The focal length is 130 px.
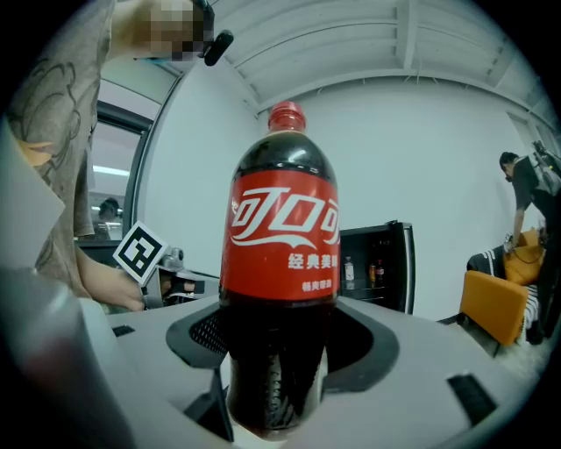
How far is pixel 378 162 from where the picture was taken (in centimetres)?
96.3

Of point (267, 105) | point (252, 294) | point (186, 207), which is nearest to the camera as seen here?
point (252, 294)

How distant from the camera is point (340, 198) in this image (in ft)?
3.596

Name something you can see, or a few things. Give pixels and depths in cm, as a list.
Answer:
- fridge [379, 262]: 72.8 cm
- bottle [283, 262]: 6.3 cm

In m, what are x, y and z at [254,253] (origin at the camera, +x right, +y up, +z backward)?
(-0.013, -0.014, -0.064)

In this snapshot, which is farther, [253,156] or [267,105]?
[267,105]

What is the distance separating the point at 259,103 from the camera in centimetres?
130.4

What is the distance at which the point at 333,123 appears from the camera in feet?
3.735

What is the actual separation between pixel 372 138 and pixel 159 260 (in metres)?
1.603

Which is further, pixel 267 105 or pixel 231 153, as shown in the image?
pixel 267 105

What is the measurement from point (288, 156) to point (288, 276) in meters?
0.067

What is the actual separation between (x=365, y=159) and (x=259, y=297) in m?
1.385

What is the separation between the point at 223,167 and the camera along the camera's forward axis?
3.049 feet

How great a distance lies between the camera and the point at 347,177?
107.6cm

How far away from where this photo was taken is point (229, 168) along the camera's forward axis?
0.974m

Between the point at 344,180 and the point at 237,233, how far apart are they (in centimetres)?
124.6

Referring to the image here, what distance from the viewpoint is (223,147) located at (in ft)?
3.082

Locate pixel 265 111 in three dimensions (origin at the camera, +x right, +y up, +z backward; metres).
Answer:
(-0.205, 1.504, -1.437)
